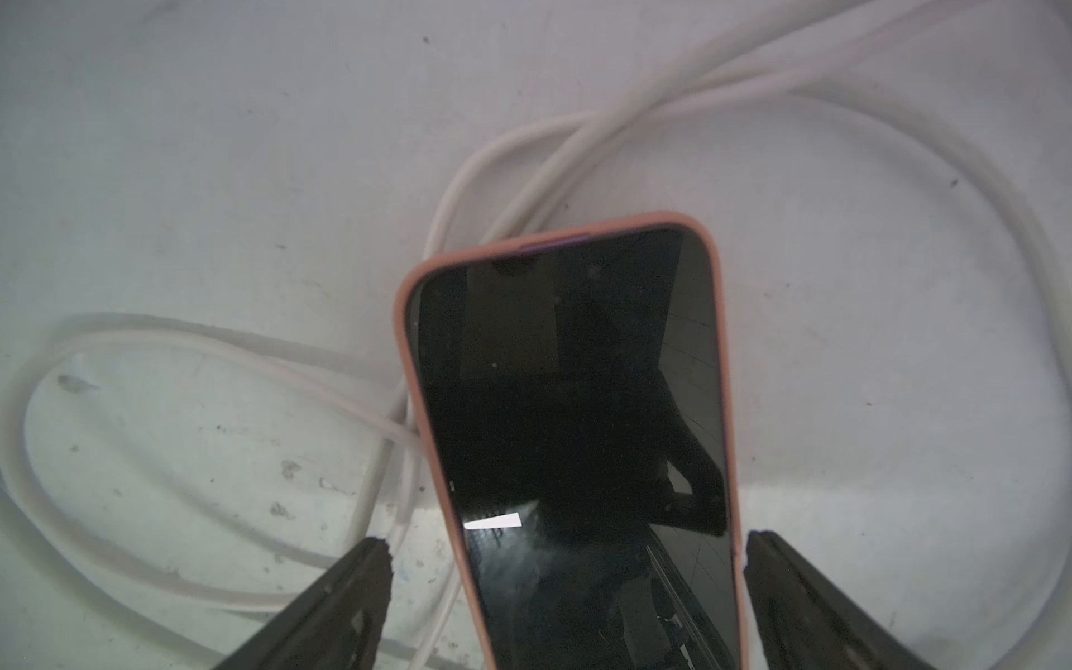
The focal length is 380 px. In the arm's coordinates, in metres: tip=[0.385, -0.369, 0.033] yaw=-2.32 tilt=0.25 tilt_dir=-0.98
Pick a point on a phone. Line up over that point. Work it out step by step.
Phone: at (526, 431)
Spot straight below the gripper: (550, 547)
Error right in the image ≈ -0.005 m
Error up in the image ≈ 0.032 m
Image right, in the arm's axes = (cos(yaw), sin(yaw)) = (cos(-2.32), sin(-2.32)) = (-0.681, -0.732)
Image up, in the arm's axes = (-sin(yaw), cos(yaw)) = (0.732, -0.681)
Move = error right × image right + error up × image up = -0.005 × (-0.681, -0.732) + 0.032 × (0.732, -0.681) = (0.027, -0.018) m
Target = tip + move = (0.385, -0.369) + (0.027, -0.018) = (0.412, -0.387) m
Length of the move = √(0.027² + (-0.018)²) = 0.032 m
Lined up before moving (within 0.02 m)? 0.032 ≥ 0.02, so no
